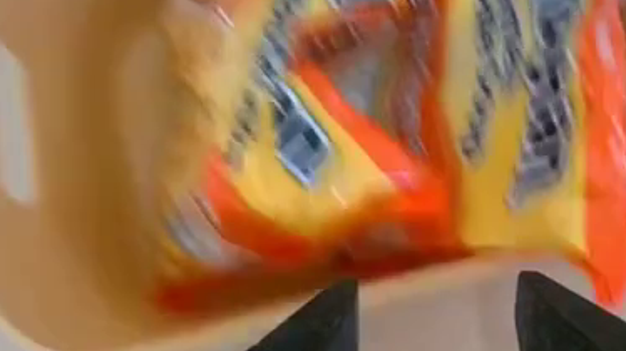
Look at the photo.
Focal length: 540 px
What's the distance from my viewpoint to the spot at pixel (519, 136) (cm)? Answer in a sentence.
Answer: The camera is separated from the spot at pixel (519, 136) by 12.3 cm.
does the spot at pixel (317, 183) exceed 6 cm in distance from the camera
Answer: Yes
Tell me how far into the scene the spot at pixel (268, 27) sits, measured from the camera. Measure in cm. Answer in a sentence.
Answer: From the viewpoint of this photo, the spot at pixel (268, 27) is 16.3 cm away.
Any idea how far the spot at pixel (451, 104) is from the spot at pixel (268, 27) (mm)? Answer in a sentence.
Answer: The direct distance between the spot at pixel (451, 104) and the spot at pixel (268, 27) works out to 58 mm.
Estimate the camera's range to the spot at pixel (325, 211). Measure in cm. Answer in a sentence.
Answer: From the lens, the spot at pixel (325, 211) is about 14.6 cm away.
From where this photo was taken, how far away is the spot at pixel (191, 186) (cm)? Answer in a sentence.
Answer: The depth of the spot at pixel (191, 186) is 16.0 cm.
